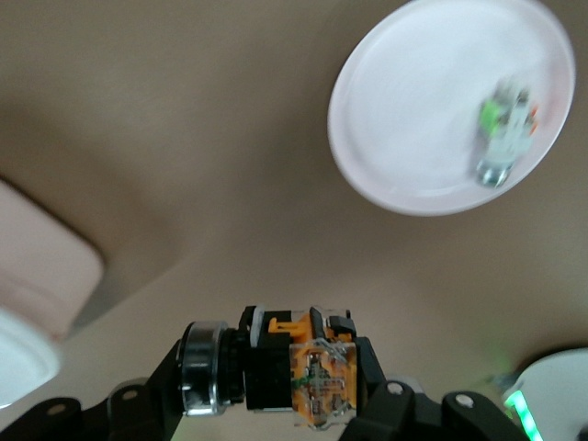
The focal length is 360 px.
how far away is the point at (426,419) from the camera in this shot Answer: 0.10 m
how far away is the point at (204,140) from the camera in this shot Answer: 0.34 m
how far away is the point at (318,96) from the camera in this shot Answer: 0.31 m
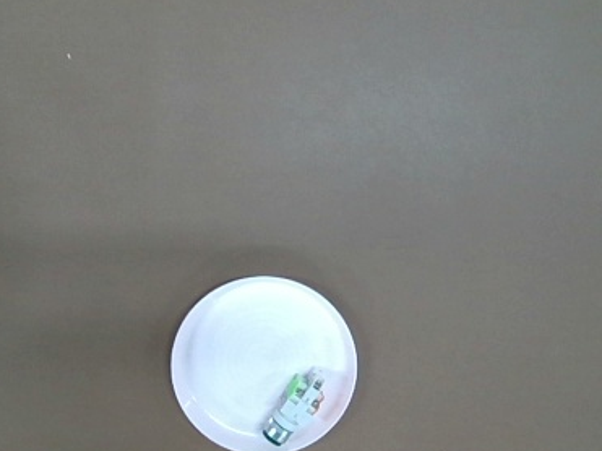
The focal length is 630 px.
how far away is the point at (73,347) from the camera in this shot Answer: 0.62 m
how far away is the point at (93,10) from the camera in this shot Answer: 0.59 m
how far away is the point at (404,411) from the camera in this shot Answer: 0.64 m
